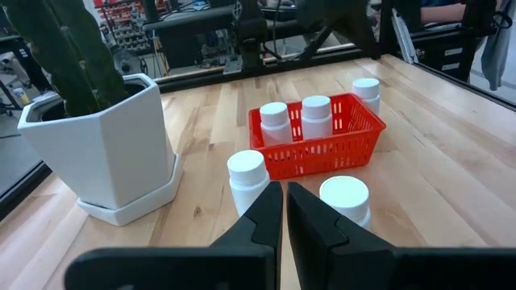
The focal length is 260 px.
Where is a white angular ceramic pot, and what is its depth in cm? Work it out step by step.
Location: (105, 149)
Edge pixels: (53, 170), (166, 137)
Size in the image = sqrt((166 - 53)^2 + (170 - 137)^2) = 118 px
Actual size ≈ 12.9 cm
Depth = focal length * actual size / size in the image = 260 * 12.9 / 118 = 28.4 cm
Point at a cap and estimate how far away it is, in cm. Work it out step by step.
Location: (343, 190)
Edge pixels: (326, 180), (368, 209)
Size in the image = sqrt((368 - 326)^2 + (209 - 180)^2) = 51 px
Actual size ≈ 3.8 cm
Depth = focal length * actual size / size in the image = 260 * 3.8 / 51 = 19.4 cm
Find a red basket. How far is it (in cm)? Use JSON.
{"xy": [305, 157], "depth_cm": 31.7}
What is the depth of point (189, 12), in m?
1.090
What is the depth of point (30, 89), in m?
3.062
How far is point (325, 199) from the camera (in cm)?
20.2
